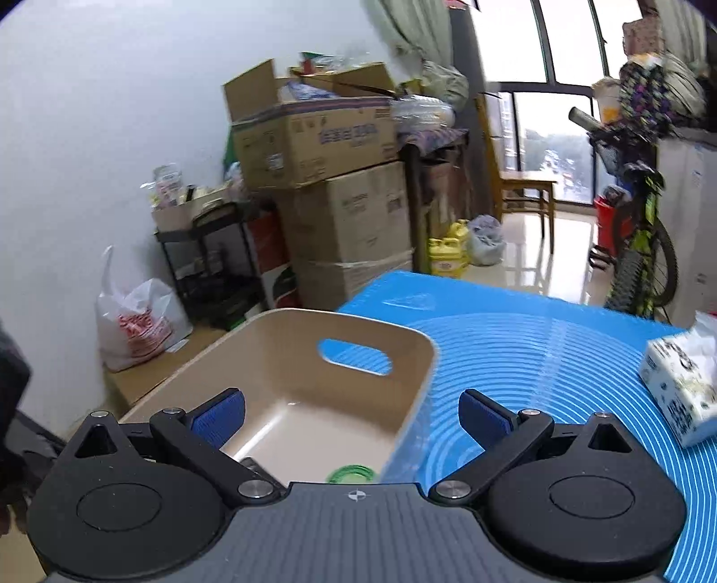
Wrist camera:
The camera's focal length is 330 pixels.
does the spot at (453, 274) exceed 3000 mm in distance from the camera
Return JSON.
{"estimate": false}
Work out how far the spot at (322, 62) is from the camera's viewpoint. (Unit: millimetres) Return JSON.
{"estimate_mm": 1327}
At what distance from the camera does the mat located at (538, 350) appear? (Unit: millimetres) Return JSON.
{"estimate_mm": 402}
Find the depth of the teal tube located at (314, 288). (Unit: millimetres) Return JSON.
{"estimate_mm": null}
